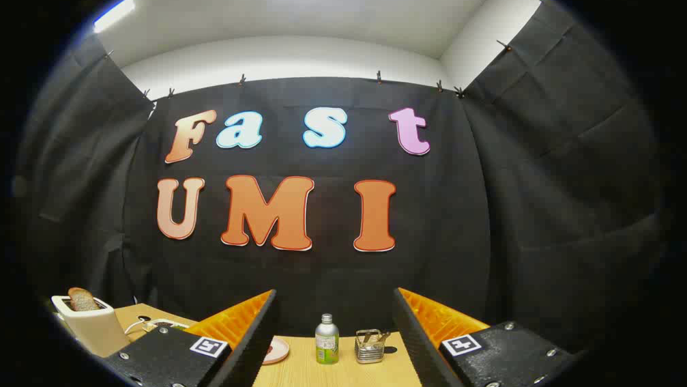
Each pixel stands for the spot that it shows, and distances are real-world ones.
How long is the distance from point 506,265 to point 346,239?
71.6cm

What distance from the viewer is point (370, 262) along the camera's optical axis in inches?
32.12

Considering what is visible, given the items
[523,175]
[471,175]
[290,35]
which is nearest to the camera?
[523,175]

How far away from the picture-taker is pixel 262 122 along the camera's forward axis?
3.293 ft

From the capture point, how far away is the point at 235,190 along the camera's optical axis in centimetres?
85.7

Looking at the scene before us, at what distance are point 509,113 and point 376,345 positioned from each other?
1.25 metres

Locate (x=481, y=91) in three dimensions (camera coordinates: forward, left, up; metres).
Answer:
(1.013, -0.825, 0.701)

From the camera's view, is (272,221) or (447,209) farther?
(447,209)

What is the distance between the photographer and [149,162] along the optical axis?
0.90 meters

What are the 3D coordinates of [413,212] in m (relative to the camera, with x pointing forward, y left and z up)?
(0.907, -0.293, -0.091)

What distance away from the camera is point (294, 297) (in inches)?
29.15

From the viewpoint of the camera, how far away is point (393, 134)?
3.409ft

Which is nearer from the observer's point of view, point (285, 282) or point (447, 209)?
point (285, 282)

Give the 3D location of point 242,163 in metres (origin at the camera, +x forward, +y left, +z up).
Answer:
(0.910, 0.443, 0.155)

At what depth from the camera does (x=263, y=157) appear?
0.93 m

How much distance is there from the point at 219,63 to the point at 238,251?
6.951ft

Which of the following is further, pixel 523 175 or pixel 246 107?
pixel 246 107

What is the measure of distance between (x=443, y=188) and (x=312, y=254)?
2.179 feet

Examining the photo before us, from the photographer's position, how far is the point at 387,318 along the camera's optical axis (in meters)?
0.74

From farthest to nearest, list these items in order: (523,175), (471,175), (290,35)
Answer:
(290,35)
(471,175)
(523,175)

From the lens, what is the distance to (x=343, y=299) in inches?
29.68

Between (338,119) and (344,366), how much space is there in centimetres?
112.7

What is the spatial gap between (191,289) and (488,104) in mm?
1842
